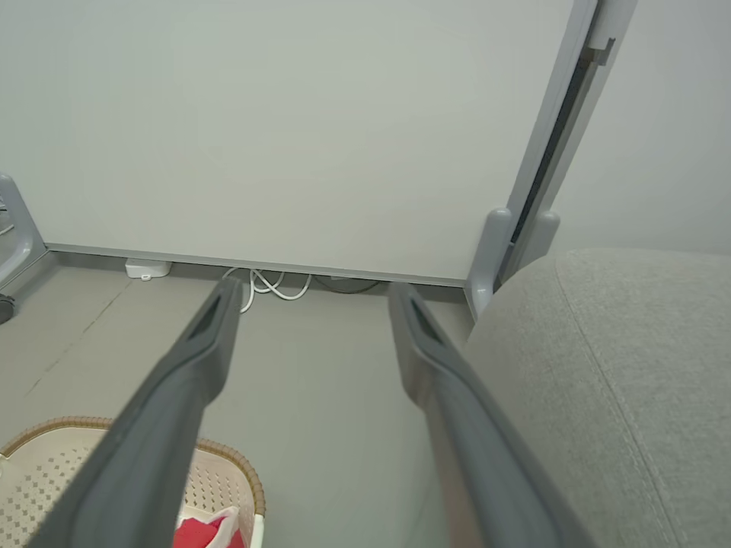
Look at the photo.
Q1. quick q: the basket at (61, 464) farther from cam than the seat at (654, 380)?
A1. Yes.

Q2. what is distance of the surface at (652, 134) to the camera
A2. 587 millimetres.

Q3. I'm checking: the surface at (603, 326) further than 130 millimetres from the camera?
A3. Yes.

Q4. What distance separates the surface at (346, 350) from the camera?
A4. 698 millimetres.

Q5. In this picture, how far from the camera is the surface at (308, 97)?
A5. 558 millimetres.

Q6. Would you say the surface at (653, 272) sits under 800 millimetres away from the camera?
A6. Yes.

